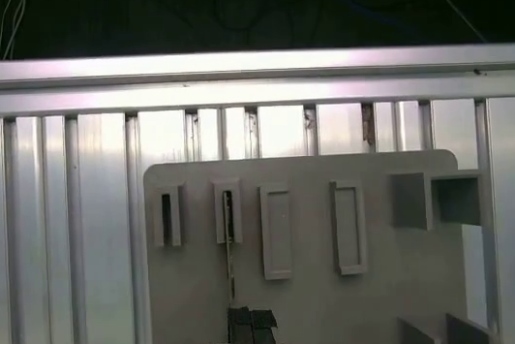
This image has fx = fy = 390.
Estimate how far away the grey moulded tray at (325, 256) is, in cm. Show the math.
Physical size ≈ 20.7 cm
Edge pixels: (149, 287), (464, 272)
Apparent size = √((464 − 149)² + (287 − 272)²) = 315 px
Distance = focal length × physical size / apparent size = 390 × 20.7 / 315 = 25.6 cm
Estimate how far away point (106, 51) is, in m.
1.085
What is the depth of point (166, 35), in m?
1.097
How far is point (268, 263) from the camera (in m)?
0.236
